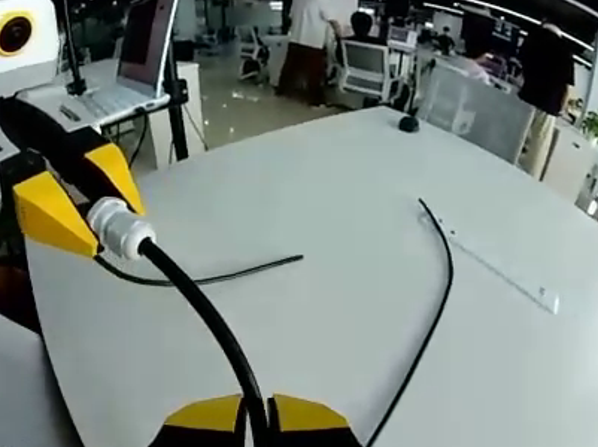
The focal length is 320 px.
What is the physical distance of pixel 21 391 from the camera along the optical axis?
0.641 feet

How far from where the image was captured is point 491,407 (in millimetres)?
267

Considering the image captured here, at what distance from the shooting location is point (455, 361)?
31.8 centimetres

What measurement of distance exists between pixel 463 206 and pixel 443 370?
0.393 metres

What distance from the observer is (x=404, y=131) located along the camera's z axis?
3.023 ft

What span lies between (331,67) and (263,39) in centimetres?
121.0

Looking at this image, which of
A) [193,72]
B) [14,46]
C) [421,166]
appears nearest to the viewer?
[14,46]

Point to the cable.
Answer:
(208, 322)

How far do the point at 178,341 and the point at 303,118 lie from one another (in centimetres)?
300.6

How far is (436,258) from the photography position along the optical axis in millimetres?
461

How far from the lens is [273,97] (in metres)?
3.661

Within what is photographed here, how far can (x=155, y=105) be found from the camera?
52.0 cm

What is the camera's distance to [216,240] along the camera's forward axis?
0.447 m

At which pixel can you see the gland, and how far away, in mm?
(118, 230), 109 mm

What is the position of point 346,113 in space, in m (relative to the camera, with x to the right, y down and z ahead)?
(0.164, -0.358, 0.990)

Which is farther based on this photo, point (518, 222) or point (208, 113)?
point (208, 113)

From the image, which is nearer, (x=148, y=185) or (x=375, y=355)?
(x=375, y=355)

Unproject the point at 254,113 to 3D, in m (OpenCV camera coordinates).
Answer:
(-0.429, -1.131, 3.094)

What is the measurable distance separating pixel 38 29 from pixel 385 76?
2862mm
